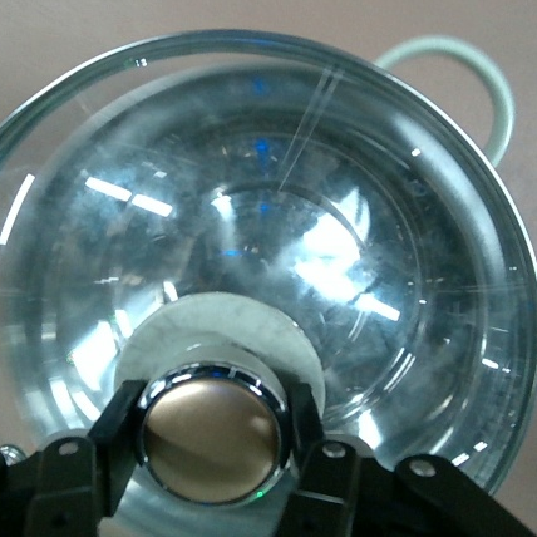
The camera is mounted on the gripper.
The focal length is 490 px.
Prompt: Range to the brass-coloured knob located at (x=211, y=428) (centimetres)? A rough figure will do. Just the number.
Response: 13

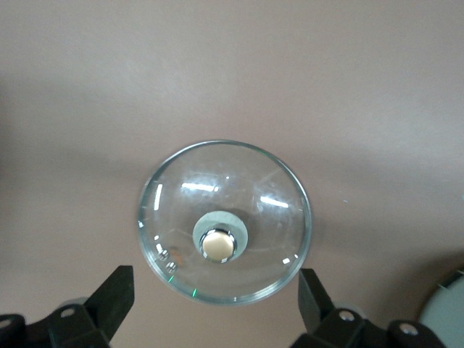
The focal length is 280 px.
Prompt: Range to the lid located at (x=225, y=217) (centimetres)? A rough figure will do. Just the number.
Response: 35

